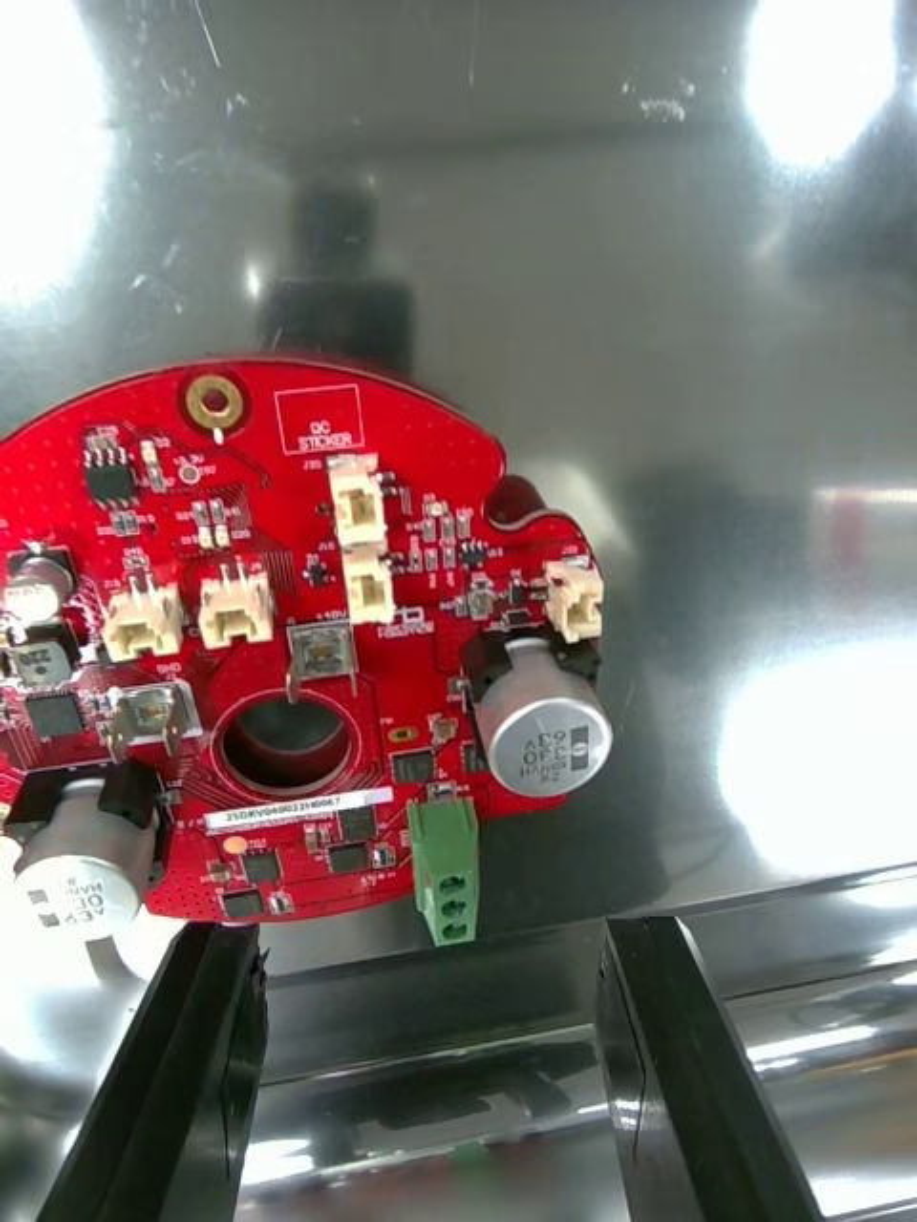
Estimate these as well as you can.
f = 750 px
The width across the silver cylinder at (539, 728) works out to 0.017 m.
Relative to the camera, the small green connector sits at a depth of 0.110 m.
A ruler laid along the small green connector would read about 0.021 m.
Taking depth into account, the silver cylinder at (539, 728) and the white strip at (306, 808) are 0.042 m apart.
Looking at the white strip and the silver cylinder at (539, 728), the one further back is the white strip.
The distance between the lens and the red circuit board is 0.096 m.
